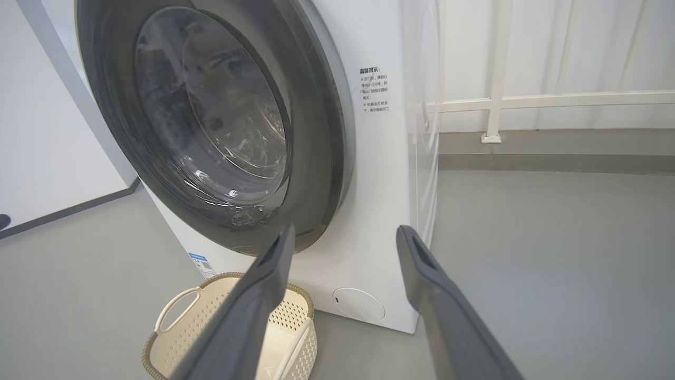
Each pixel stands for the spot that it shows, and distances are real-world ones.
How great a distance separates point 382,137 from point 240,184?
306 millimetres

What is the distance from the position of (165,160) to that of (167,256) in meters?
0.543

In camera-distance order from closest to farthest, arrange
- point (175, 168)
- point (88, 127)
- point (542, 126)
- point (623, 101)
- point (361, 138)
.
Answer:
point (361, 138)
point (175, 168)
point (623, 101)
point (542, 126)
point (88, 127)

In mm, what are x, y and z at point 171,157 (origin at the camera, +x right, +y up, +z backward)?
(-304, 59, -468)

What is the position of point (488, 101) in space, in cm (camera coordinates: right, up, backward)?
(50.1, 29.2, -85.5)

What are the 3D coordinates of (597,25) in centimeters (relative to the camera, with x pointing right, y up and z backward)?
(75.4, 47.6, -70.6)

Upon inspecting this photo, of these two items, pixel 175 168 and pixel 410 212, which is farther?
pixel 175 168

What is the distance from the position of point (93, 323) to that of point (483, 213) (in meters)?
1.125

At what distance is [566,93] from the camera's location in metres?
0.812

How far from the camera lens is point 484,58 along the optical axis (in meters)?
0.813

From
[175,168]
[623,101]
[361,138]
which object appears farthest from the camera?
[623,101]

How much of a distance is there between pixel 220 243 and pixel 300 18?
407 mm

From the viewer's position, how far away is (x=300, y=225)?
1.200ft

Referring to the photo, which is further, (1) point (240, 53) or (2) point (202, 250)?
(2) point (202, 250)

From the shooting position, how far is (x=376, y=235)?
37.5cm

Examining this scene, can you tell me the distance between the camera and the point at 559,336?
0.440m

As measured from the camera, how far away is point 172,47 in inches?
14.75

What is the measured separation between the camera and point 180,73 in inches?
16.47

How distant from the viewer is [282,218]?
38.3 centimetres

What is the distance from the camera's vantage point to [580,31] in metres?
0.724

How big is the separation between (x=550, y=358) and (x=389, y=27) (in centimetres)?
55.8

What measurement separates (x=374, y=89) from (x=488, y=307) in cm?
49.4

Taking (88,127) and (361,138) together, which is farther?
(88,127)
